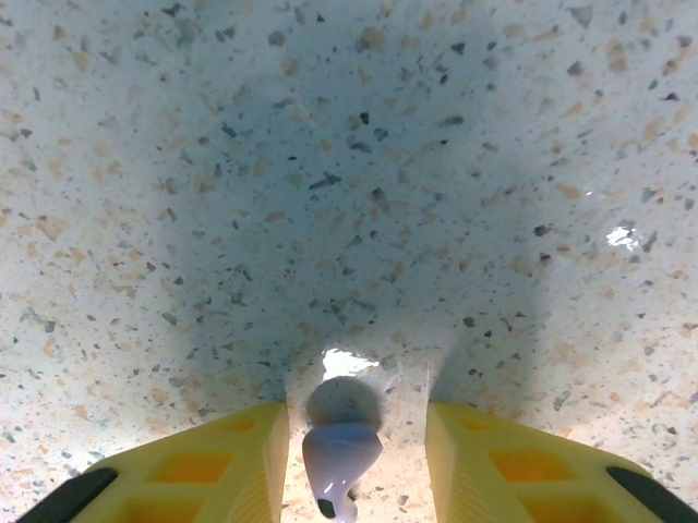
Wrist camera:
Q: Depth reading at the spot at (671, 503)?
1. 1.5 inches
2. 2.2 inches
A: 2.
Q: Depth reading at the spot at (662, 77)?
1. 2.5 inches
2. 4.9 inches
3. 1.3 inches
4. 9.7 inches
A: 1.
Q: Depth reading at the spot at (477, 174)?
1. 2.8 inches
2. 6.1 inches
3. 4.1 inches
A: 1.
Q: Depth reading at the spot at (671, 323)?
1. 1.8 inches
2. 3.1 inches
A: 2.
